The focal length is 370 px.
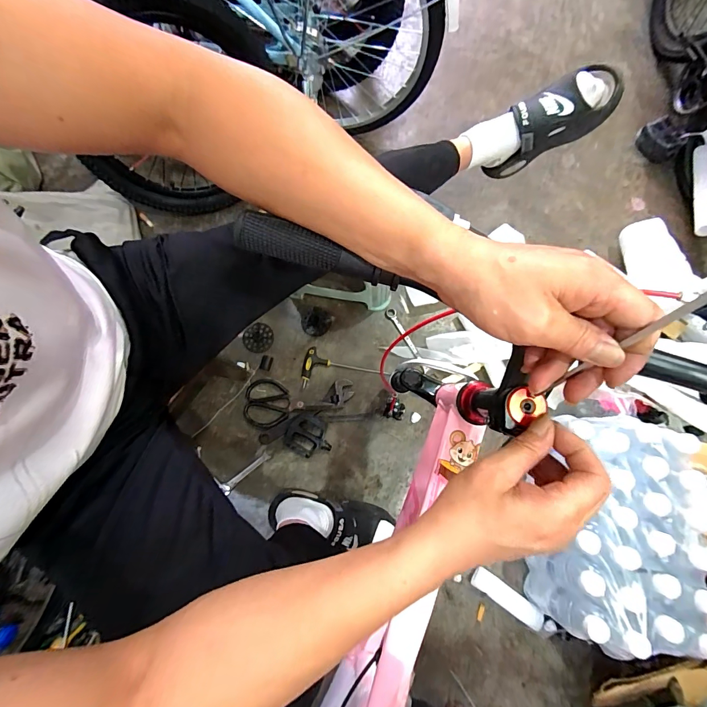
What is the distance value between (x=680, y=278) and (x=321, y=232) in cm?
97.7

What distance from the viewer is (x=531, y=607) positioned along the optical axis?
74.7 centimetres

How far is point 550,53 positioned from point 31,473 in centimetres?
166.8

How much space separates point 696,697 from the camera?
2.219 feet

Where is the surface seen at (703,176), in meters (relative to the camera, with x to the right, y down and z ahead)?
(0.949, -0.479, 0.989)

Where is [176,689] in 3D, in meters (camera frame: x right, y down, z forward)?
(-0.118, 0.224, 0.243)

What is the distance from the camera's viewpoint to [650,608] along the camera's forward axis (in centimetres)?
60.5

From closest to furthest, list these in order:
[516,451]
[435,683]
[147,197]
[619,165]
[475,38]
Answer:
1. [516,451]
2. [435,683]
3. [147,197]
4. [619,165]
5. [475,38]

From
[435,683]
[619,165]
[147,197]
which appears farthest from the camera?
[619,165]

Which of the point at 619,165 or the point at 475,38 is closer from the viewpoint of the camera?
the point at 619,165

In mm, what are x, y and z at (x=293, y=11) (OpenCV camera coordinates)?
(-125, -715, 762)

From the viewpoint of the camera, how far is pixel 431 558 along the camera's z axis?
0.253m

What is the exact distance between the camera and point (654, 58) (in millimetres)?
1158

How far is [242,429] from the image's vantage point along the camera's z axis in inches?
33.98

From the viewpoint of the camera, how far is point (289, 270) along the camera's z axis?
67.4 centimetres

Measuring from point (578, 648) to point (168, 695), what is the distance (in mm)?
857

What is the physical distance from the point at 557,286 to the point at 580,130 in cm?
68.9

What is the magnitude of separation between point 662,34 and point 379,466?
1.627m

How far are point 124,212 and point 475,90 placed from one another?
1.046 m

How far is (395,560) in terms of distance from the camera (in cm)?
26.0

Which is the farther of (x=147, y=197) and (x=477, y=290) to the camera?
(x=147, y=197)

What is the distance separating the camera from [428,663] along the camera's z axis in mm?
738

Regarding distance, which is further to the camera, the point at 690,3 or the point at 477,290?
the point at 690,3
